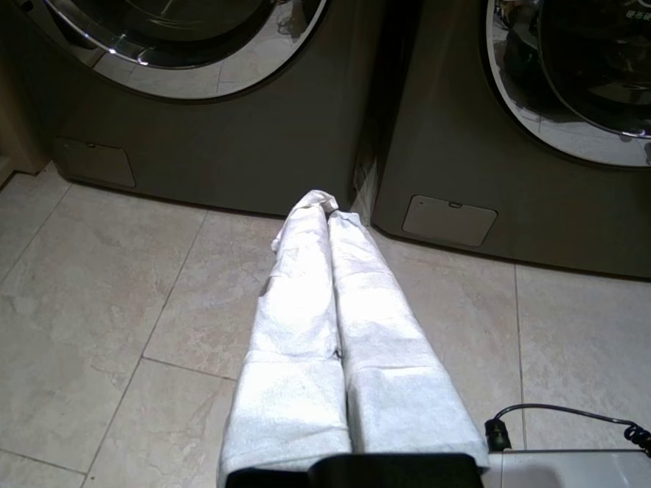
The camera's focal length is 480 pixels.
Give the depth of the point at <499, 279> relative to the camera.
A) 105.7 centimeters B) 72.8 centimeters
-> A)
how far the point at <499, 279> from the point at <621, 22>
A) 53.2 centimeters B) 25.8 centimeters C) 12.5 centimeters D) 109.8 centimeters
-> A)
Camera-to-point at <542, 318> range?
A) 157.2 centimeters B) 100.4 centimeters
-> B)
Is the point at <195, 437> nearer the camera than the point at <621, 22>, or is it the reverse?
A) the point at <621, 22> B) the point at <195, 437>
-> A)
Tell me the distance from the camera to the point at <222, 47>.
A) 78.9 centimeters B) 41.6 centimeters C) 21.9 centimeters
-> A)
